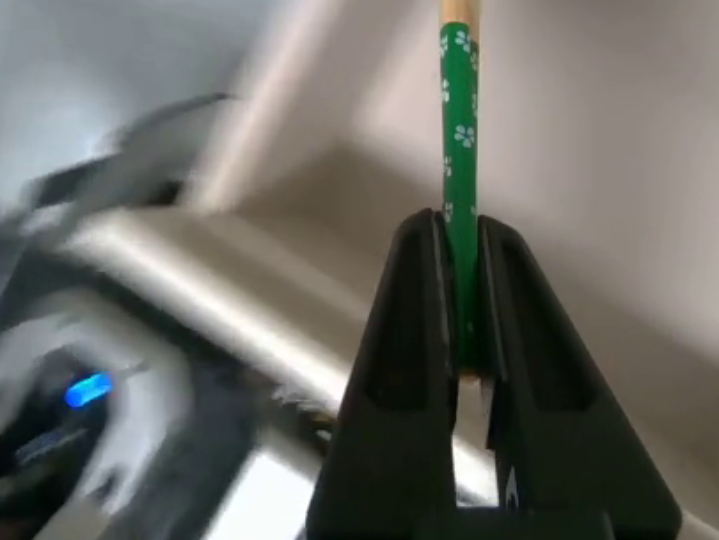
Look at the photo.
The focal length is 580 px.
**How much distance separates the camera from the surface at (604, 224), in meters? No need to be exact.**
0.38 meters or so.

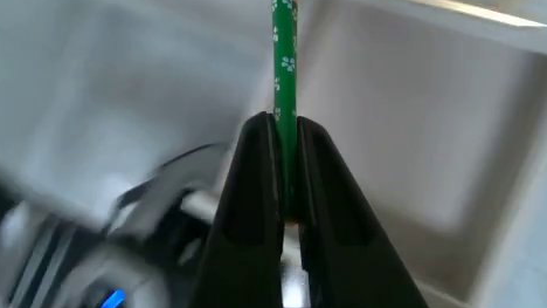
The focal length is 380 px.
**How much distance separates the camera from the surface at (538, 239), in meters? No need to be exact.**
0.87 meters or so.

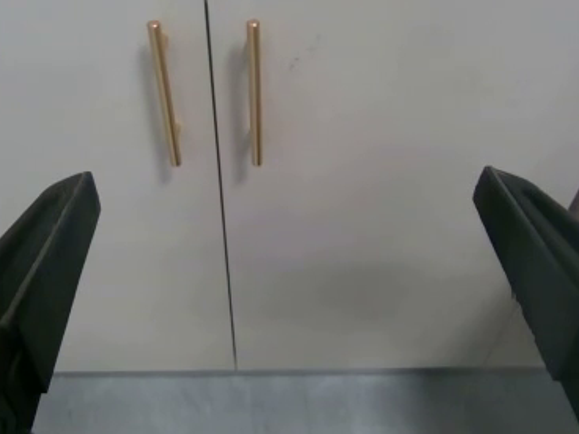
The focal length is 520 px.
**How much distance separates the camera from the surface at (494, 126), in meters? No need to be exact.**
0.52 meters or so.

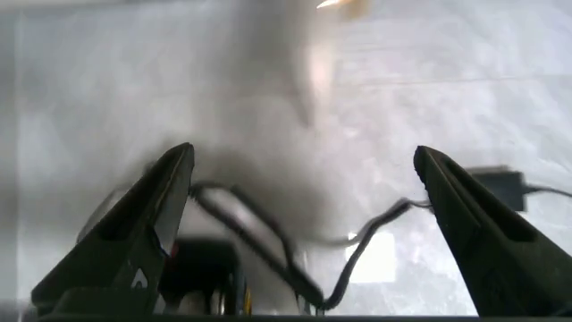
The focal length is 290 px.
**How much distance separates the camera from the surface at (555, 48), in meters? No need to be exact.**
0.72 meters or so.

